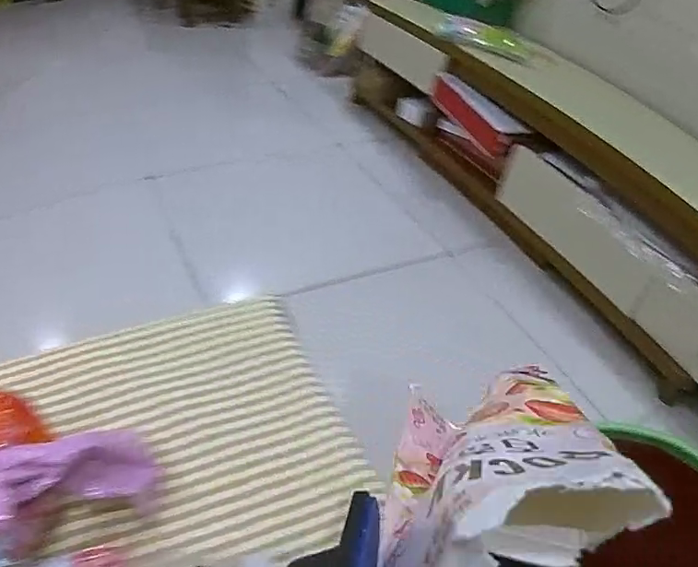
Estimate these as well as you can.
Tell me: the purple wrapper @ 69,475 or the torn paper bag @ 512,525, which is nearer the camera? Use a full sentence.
Between the purple wrapper @ 69,475 and the torn paper bag @ 512,525, the one closer to the camera is the torn paper bag.
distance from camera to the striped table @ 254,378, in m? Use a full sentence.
In this image, the depth of the striped table @ 254,378 is roughly 0.422 m.
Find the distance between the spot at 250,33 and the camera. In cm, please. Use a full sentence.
The estimated depth of the spot at 250,33 from the camera is 264.2 cm.
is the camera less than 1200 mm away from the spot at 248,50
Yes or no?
No.
